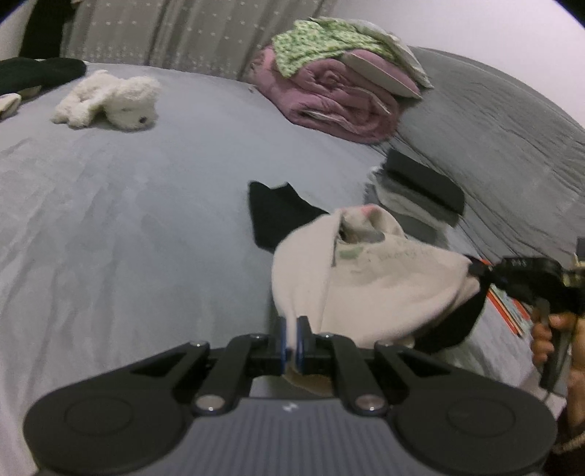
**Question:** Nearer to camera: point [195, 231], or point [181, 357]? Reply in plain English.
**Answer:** Comparing point [195, 231] with point [181, 357], the nearer to the camera is point [181, 357].

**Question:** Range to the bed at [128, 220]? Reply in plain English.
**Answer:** The bed at [128, 220] appears at a camera distance of 30.0 centimeters.

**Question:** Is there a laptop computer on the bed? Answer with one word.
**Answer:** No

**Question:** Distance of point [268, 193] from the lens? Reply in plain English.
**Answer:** The camera sees point [268, 193] at a depth of 43.8 centimeters.

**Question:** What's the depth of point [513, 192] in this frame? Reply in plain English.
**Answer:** The picture puts point [513, 192] at a depth of 64.8 centimeters.

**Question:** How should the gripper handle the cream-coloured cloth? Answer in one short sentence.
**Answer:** Pinch it gently by an edge and lift it slowly, since it is soft and loosely bunched.

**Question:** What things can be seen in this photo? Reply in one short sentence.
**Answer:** A bed with a grey sheet, a cream garment, some black cloth, a fluffy white item, a pile of folded blankets, and parts of robot grippers are in view.

